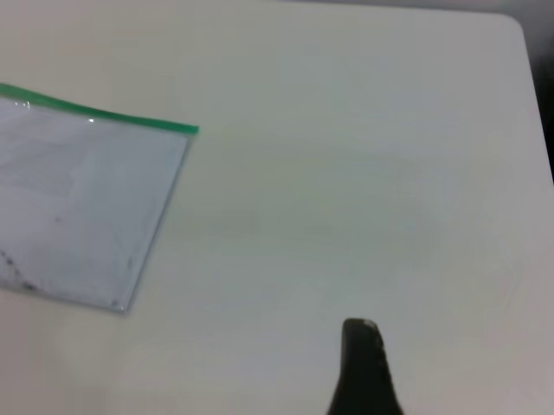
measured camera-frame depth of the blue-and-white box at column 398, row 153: Not in view.
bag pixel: column 78, row 199
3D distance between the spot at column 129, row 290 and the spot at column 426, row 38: 49.8 centimetres.
